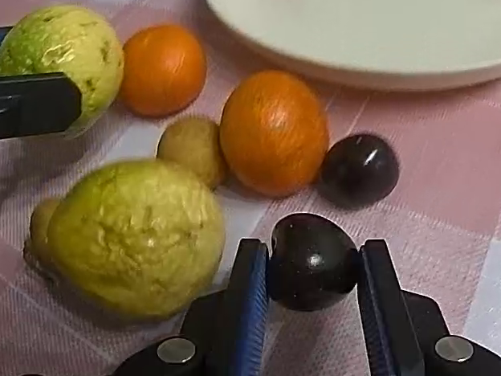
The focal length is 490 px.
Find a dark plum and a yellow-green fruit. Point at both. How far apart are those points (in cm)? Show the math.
Dark plum: pixel (311, 271), depth ≈ 11.6 cm
Yellow-green fruit: pixel (137, 232), depth ≈ 11.8 cm
Gap across the image ≈ 4.5 cm
Depth gap = 11.8 − 11.6 = 0.2 cm
Distance = √(gap across the image² + depth gap²) = √(4.5² + 0.2²) = 4.5 cm
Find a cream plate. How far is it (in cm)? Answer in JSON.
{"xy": [397, 7], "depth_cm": 24.1}
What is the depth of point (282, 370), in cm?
13.3
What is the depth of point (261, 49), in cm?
19.6
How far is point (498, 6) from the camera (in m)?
0.234
